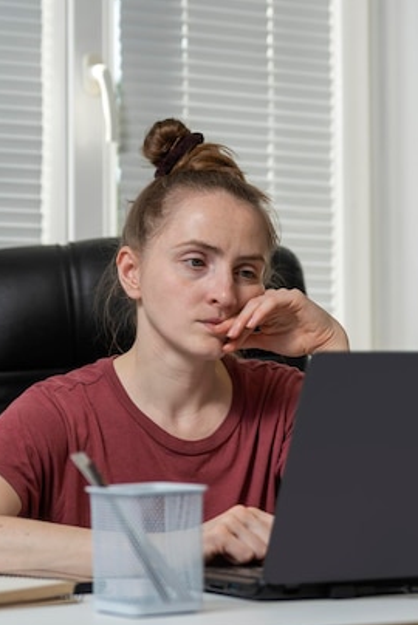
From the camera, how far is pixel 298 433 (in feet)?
3.38

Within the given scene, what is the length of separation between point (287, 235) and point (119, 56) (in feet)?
1.69

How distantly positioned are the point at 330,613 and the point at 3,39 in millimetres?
1784

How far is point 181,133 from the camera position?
1823 mm

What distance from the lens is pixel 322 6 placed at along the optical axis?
113 inches

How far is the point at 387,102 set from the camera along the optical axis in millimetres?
2904

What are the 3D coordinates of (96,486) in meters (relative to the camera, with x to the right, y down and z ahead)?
(-0.09, 0.13, 1.05)

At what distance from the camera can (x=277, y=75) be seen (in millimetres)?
2829

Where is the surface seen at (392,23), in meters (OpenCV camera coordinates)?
(0.40, -0.62, 2.90)

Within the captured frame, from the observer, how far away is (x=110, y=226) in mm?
2598

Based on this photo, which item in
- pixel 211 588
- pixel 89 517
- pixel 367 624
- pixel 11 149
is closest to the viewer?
pixel 367 624

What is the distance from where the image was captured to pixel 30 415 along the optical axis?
1.57 metres

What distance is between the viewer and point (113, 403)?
5.35ft

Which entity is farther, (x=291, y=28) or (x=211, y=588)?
(x=291, y=28)

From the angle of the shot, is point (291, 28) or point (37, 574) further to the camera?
point (291, 28)

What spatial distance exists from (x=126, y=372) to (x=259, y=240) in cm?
23

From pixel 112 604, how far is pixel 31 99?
5.57ft

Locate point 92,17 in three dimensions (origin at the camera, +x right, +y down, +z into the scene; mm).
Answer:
(-226, -569, 2603)

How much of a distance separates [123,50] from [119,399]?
1190 millimetres

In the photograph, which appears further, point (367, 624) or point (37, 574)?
point (37, 574)

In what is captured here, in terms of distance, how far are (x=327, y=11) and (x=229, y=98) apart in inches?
12.5

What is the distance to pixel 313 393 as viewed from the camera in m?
1.04

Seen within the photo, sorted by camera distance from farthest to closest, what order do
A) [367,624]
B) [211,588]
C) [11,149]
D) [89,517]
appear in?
[11,149] → [89,517] → [211,588] → [367,624]
